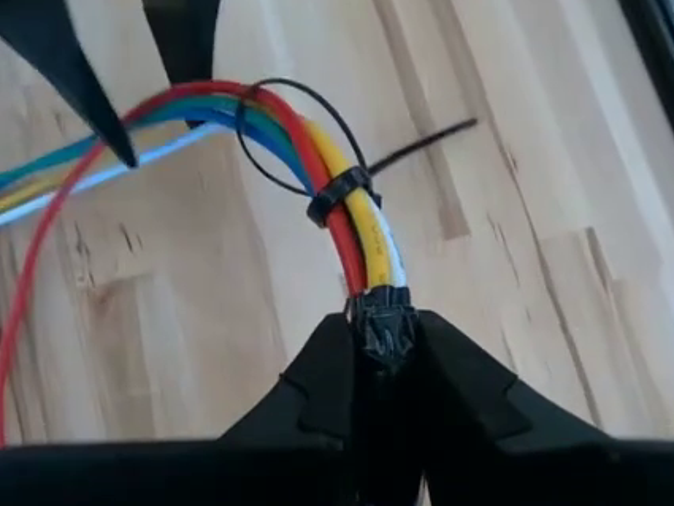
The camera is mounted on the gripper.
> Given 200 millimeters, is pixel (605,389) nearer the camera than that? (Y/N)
N.
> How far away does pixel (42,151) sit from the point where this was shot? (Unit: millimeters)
263 millimeters.
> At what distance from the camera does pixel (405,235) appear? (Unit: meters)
0.300 meters.
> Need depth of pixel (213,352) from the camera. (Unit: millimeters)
260 millimeters.
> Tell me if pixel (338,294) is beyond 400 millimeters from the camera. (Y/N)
N.
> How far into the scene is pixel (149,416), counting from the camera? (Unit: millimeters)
247 millimeters.
